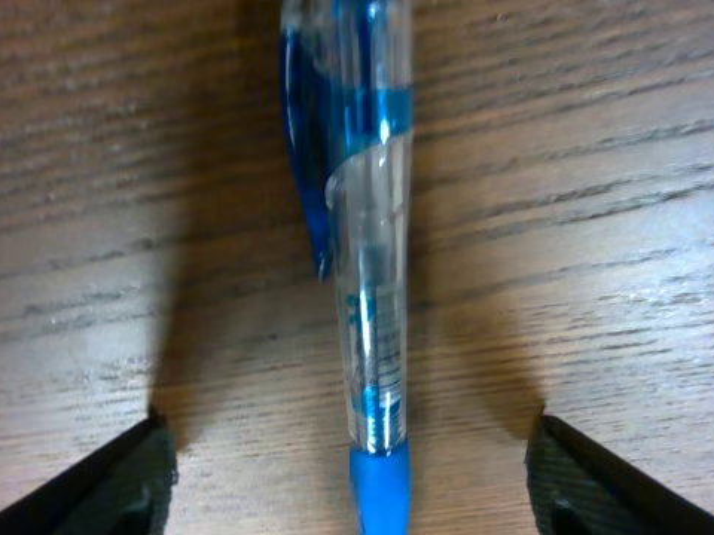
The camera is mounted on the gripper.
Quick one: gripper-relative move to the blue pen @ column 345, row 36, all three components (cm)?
Left by 0.0 cm, up by 7.2 cm, back by 1.1 cm.
